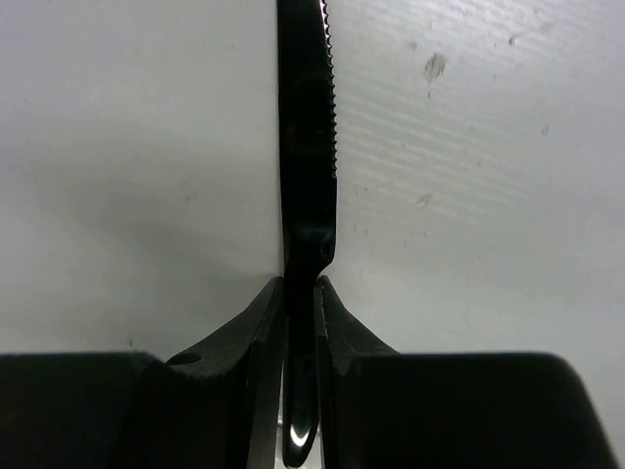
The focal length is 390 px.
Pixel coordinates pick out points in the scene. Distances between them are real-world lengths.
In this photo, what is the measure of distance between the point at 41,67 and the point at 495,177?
16.0 centimetres

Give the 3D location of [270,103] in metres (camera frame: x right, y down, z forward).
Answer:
(-0.015, -0.045, 0.130)

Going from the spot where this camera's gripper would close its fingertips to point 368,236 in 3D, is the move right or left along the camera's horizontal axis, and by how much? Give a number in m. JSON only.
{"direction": "right", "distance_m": 0.026}

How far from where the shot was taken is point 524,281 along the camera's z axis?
160 mm

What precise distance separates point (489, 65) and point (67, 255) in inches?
6.58

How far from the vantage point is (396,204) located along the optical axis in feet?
0.476

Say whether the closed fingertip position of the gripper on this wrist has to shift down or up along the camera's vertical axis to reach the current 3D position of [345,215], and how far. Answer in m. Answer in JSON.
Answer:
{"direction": "up", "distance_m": 0.027}

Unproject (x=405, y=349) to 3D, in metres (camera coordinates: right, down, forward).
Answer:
(0.040, 0.049, 0.168)

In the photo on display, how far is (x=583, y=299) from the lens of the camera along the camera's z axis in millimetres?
165

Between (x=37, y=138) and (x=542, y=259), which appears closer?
(x=37, y=138)

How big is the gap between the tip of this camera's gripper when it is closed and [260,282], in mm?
17

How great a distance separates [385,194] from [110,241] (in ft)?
0.343

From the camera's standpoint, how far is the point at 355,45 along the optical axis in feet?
0.410

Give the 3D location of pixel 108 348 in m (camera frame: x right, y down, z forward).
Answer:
(-0.087, 0.047, 0.162)

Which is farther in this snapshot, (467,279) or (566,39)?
(467,279)

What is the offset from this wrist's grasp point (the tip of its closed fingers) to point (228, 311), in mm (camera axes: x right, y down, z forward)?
(-30, 11, 8)

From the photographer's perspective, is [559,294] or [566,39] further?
[559,294]

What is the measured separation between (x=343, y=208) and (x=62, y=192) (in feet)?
0.333

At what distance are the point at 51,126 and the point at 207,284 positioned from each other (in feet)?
0.253

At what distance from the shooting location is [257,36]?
0.123m

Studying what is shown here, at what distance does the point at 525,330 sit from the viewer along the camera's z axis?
0.169 m

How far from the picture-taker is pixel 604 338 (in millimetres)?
173

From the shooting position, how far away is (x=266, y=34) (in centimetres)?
12.3

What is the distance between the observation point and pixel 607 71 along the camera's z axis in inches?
5.16

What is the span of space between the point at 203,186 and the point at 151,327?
0.065m
